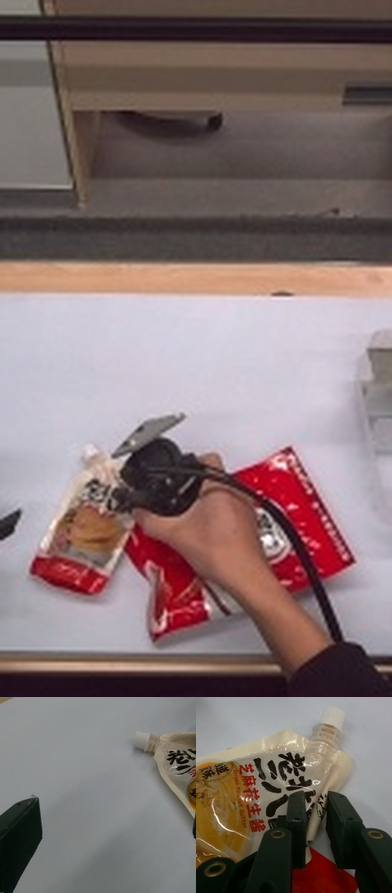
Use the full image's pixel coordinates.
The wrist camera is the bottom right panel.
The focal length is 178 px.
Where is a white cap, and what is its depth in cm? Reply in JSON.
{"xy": [331, 716], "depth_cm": 12.5}
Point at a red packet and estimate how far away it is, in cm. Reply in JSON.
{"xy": [319, 872], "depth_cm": 8.7}
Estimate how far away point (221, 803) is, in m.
0.097
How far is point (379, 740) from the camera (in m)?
0.136
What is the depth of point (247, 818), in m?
0.097
